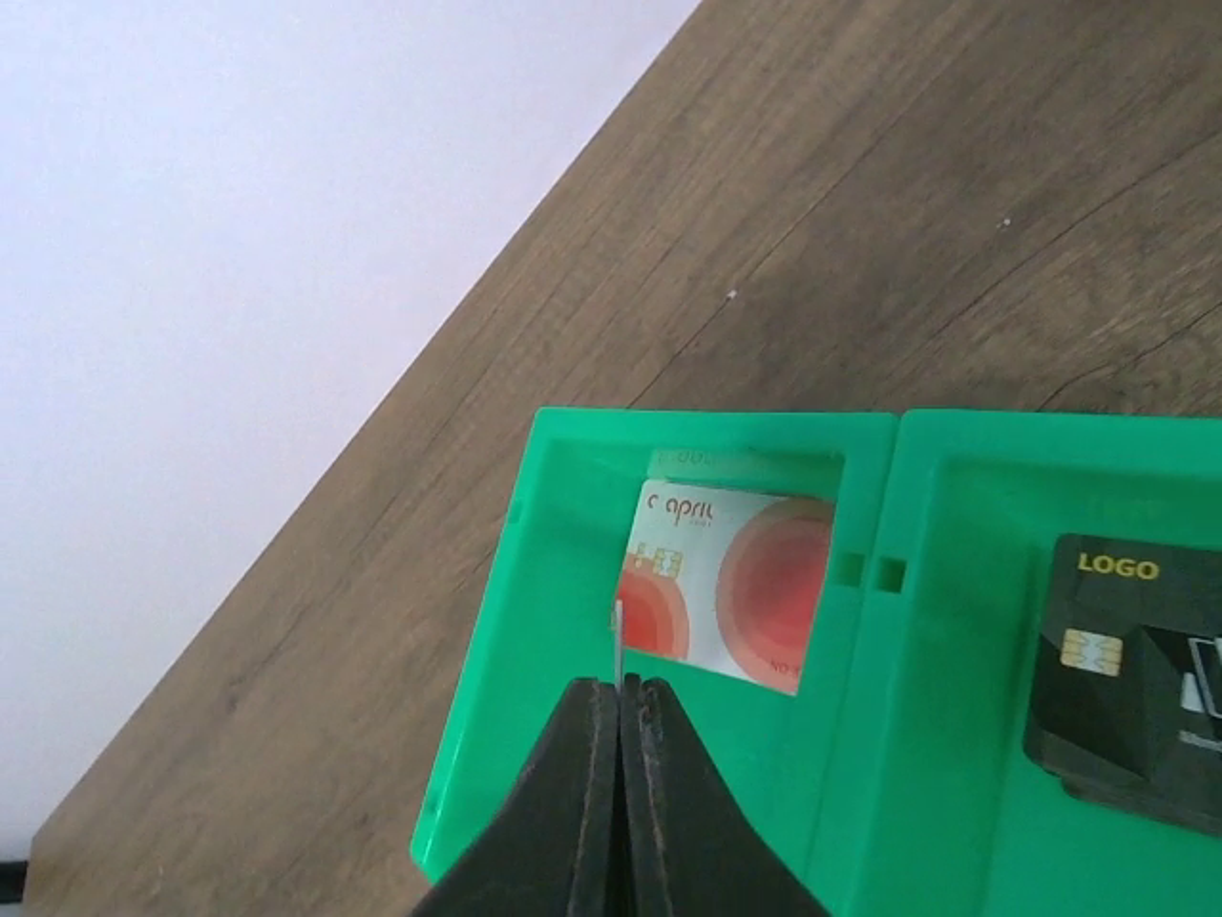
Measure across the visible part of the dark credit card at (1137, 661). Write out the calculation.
True size ≈ 5.8 cm
Endpoints: (1120, 806), (1151, 544)
Size in the image = sqrt((1151 - 1120)^2 + (806 - 544)^2) = 264 px
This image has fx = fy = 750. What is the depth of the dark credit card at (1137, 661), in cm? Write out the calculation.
Depth = focal length * true size / size in the image = 750 * 5.8 / 264 = 16.5 cm
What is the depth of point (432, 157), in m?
0.392
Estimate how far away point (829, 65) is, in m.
0.310
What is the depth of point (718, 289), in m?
0.314
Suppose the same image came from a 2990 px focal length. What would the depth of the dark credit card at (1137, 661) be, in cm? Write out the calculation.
Depth = focal length * true size / size in the image = 2990 * 5.8 / 264 = 65.7 cm
